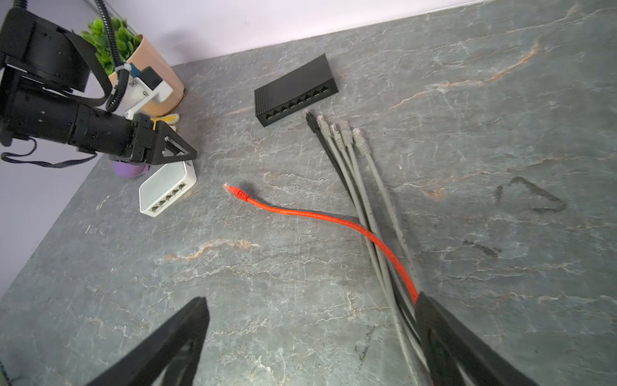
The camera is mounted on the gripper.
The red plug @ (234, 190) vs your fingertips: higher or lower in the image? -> In the image, the red plug @ (234, 190) appears higher than the fingertips.
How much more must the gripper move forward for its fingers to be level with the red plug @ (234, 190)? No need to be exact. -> Close to 21 centimetres.
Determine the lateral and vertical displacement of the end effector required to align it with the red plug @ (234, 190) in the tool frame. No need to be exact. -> It's 11 centimetres left and 6 centimetres down in the gripper's frame.
